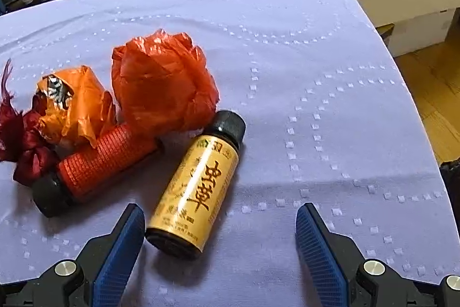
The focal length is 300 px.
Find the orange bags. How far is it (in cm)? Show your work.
Location: (163, 82)
Edge pixels: (146, 35), (178, 132)
Size in the image = sqrt((178 - 146)^2 + (132 - 35)^2) = 102 px
True size ≈ 4.4 cm
Depth = focal length * true size / size in the image = 300 * 4.4 / 102 = 12.9 cm
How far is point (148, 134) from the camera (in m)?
0.13
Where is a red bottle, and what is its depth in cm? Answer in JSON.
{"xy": [97, 169], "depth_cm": 13.0}
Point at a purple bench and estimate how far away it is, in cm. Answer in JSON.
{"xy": [317, 75], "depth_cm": 18.4}
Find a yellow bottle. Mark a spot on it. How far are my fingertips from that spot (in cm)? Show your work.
Where the fingertips would meet: pixel (224, 217), depth ≈ 12.9 cm
Yellow bottle: pixel (194, 191), depth ≈ 11.2 cm
Ahead = object depth - fingertip depth = 11.2 - 12.9 = -1.7 cm
Right of the fingertips ≈ -1.2 cm
Down from the fingertips ≈ -1.5 cm
Total distance = sqrt(ahead^2 + right^2 + down^2) = sqrt((-1.7)^2 + (-1.2)^2 + (-1.5)^2) = 2.6 cm
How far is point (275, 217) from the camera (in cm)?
12.7
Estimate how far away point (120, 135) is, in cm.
13.5
